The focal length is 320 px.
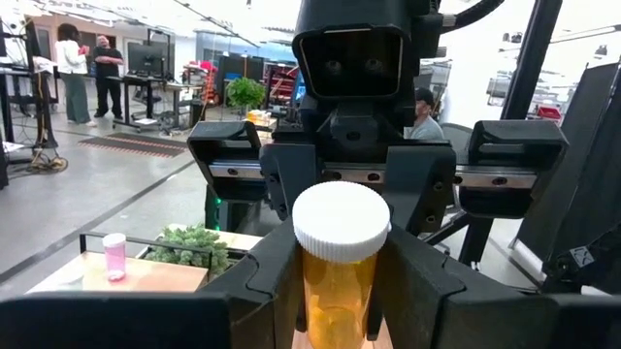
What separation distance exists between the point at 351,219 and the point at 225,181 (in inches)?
4.87

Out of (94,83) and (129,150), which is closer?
(129,150)

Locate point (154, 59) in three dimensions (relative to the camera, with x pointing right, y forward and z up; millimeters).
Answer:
(-2439, 4824, 1816)

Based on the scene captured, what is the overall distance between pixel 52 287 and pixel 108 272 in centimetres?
6.1

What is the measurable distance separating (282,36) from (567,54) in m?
3.623

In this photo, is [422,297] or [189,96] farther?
[189,96]

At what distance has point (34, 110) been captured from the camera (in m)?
3.854

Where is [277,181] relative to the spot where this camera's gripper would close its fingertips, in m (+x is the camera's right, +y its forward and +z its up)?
(-0.028, 0.051, 0.017)

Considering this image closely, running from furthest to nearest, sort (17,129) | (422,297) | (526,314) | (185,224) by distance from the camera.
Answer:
(17,129)
(185,224)
(422,297)
(526,314)

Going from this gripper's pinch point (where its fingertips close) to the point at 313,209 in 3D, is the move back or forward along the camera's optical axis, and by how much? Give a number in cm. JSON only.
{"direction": "back", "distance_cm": 2.3}

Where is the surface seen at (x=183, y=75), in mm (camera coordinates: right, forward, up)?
(-2051, 4990, 1626)

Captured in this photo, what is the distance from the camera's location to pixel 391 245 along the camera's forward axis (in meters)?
0.084

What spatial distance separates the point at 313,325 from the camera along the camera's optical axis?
10.2cm

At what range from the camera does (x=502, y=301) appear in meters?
0.045

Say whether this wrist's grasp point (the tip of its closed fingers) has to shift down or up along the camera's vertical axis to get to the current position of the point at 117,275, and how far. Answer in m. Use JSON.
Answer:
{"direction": "down", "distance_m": 0.119}

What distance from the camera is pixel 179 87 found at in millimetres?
5002

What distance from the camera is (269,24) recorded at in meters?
4.816

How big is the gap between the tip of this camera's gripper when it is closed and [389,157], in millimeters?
58

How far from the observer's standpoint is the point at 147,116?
5.262m

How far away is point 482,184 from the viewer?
15.7 centimetres

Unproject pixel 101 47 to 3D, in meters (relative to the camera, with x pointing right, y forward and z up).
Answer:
(-3.111, 4.583, 1.903)

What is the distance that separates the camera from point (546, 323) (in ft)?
0.124

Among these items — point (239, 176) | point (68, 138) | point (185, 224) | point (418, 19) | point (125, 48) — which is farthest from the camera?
point (125, 48)

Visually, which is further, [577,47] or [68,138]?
[68,138]

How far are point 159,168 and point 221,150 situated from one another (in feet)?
12.987

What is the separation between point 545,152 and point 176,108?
5.636 meters

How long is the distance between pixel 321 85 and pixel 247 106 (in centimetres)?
179.5
